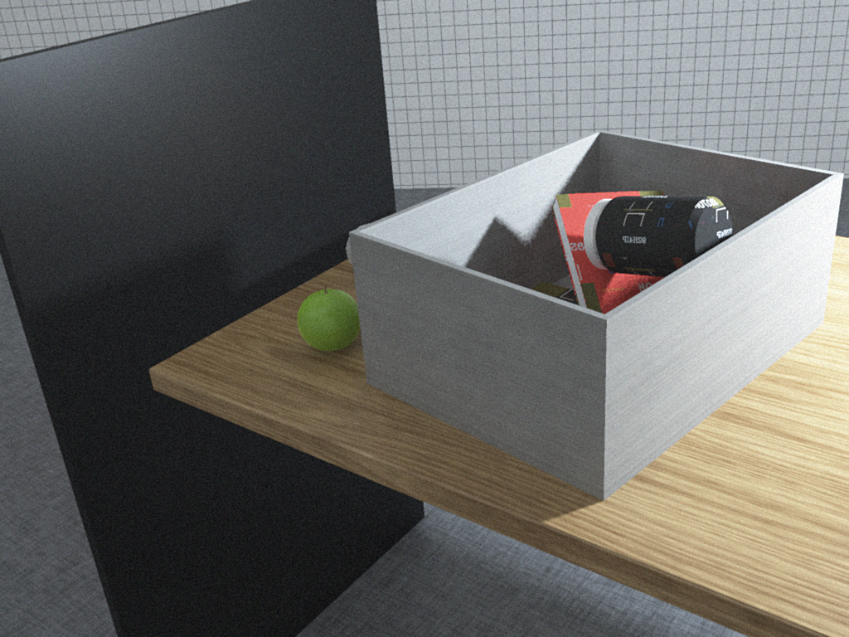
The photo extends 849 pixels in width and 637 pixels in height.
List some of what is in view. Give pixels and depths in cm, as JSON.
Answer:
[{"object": "jar", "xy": [653, 232], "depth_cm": 87.5}]

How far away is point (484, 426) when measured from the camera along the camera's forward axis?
0.857 m

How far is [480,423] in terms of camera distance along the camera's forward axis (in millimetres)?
860

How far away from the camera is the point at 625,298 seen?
3.146 ft

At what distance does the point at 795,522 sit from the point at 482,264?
441 millimetres

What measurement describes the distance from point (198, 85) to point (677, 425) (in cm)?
80.9

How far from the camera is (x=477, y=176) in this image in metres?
3.854

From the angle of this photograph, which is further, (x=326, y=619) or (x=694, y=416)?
(x=326, y=619)

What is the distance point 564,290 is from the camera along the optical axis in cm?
107.2

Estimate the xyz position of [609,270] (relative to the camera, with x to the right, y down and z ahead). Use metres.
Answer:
(0.187, -0.048, 0.944)

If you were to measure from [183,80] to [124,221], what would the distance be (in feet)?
0.675

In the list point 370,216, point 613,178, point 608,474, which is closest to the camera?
point 608,474

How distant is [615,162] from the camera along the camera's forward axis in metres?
1.129

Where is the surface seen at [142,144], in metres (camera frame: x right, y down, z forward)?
(-0.371, -0.228, 1.226)

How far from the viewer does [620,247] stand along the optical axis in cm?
90.6

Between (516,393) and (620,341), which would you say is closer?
(620,341)

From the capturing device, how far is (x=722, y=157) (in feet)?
3.354

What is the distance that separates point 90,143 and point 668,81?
284.5 cm
